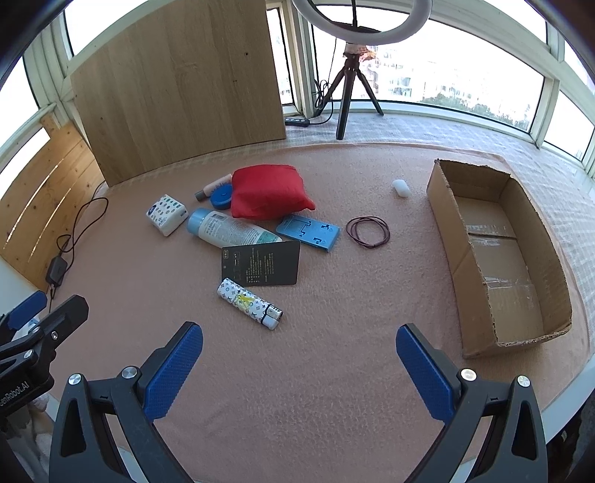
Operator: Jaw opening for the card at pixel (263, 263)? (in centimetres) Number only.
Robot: 5
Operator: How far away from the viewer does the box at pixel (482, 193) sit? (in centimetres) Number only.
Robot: 27
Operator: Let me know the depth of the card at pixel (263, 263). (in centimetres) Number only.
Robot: 26
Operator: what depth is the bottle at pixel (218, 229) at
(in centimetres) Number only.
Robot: 28
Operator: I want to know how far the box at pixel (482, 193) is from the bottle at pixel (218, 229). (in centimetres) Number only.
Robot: 41
